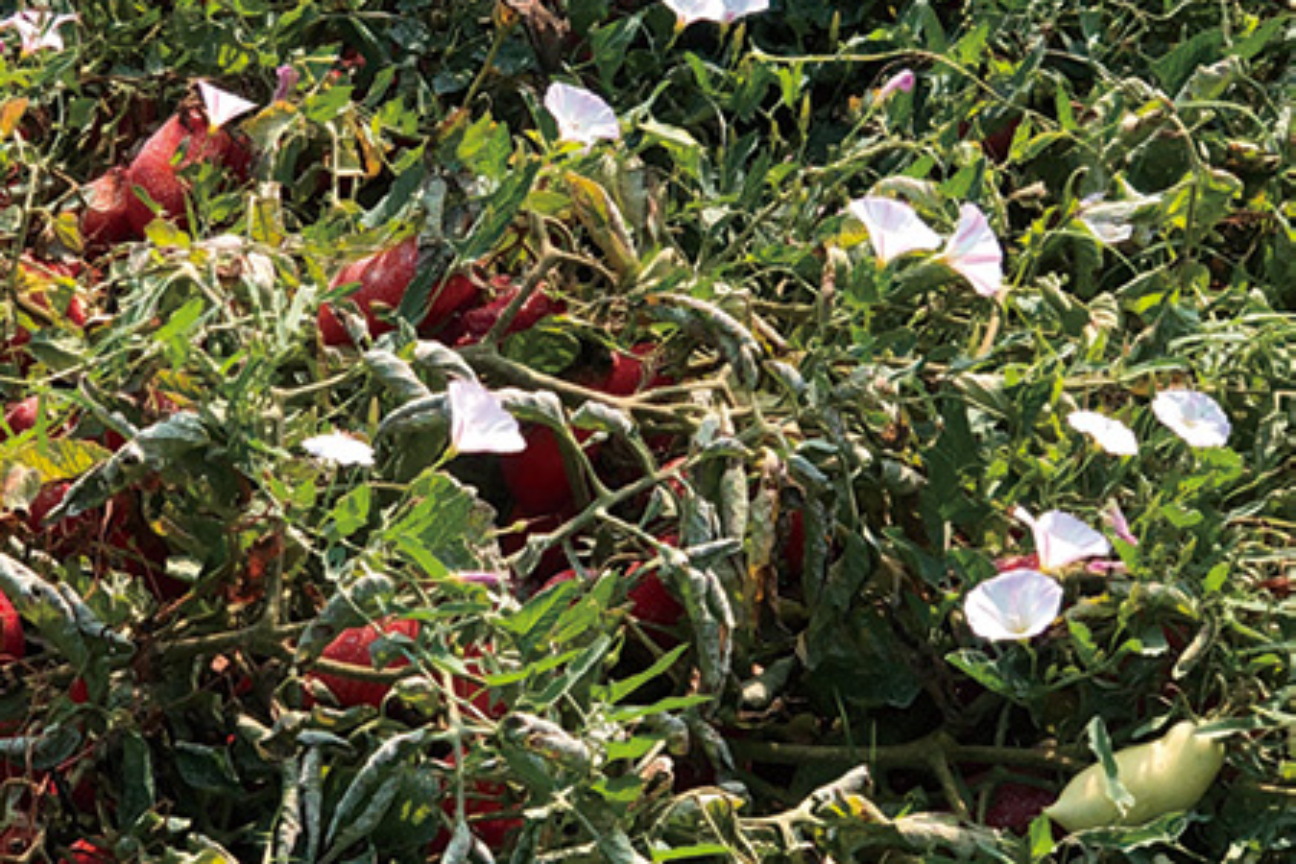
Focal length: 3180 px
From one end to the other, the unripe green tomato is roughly 0.058 m.
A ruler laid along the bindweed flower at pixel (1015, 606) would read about 0.032 m.
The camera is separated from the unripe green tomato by 1.023 m.
